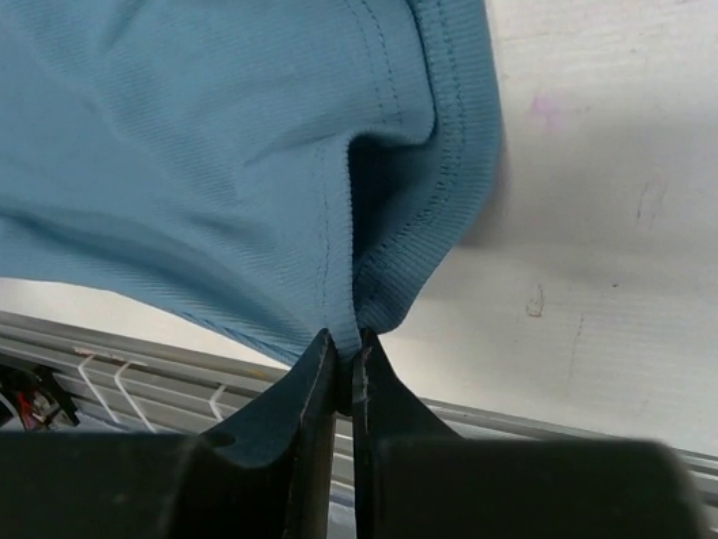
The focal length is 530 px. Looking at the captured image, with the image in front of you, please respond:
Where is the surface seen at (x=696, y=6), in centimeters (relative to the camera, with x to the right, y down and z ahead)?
(7.0, -5.4, 10.8)

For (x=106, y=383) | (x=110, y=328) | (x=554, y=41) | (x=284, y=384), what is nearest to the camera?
(x=284, y=384)

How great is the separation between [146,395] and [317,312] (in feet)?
0.881

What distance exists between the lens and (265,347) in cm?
22.1

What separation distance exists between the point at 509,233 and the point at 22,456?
145mm

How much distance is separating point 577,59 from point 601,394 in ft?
0.359

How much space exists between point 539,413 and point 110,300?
249mm

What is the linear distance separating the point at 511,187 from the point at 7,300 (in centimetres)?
40.1

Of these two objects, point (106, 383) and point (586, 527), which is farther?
point (106, 383)

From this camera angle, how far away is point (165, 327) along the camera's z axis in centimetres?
30.3

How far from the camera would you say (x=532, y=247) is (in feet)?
0.521

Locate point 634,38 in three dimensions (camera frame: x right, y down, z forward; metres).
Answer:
(0.061, -0.051, 0.117)

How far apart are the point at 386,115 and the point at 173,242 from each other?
128 millimetres

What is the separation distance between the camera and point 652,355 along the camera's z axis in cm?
15.9

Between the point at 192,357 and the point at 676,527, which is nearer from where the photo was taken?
the point at 676,527

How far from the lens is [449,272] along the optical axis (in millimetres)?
180

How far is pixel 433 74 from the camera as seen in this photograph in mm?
143

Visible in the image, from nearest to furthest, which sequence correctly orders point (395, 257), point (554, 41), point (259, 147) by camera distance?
point (554, 41), point (395, 257), point (259, 147)

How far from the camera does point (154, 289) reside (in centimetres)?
24.0

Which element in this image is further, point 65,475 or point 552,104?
point 552,104

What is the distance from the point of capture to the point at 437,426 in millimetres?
81

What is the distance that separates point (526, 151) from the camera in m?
0.144

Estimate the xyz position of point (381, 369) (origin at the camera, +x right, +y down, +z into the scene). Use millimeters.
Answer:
(5, 21, 111)
